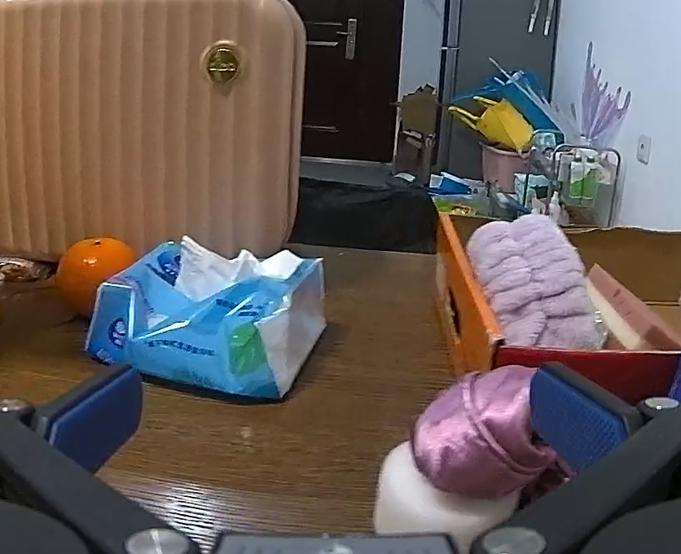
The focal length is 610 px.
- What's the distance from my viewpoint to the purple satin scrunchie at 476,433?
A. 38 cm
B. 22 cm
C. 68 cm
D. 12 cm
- B
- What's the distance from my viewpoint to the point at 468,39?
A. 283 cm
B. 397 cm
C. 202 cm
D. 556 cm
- A
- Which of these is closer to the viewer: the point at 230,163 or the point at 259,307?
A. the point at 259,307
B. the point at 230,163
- A
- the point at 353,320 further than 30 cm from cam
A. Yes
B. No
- A
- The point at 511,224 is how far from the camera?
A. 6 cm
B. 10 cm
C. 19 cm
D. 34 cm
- D
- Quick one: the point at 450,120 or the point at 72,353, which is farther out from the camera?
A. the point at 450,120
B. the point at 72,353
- A
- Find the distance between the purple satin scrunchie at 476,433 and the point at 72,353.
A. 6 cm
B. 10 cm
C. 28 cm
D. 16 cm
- C
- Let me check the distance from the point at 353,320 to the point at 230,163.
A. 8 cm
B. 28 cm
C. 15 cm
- C
